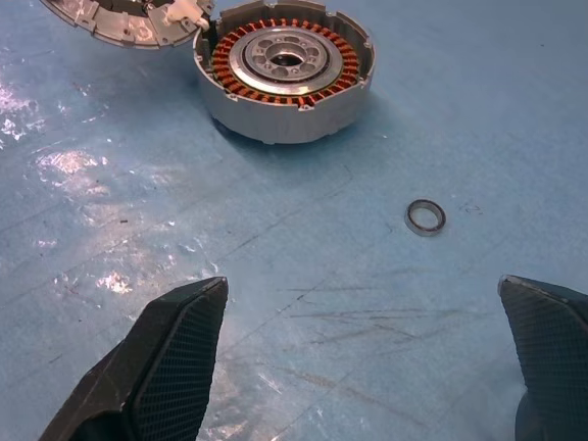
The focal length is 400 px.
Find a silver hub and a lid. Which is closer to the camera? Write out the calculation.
Silver hub: pixel (277, 60), depth: about 21.8 cm
Lid: pixel (147, 25), depth: about 19.6 cm
Compare the depths: 19.6 < 21.8
Answer: lid
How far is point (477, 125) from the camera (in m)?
0.238
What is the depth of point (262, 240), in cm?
18.0
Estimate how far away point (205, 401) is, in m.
0.086
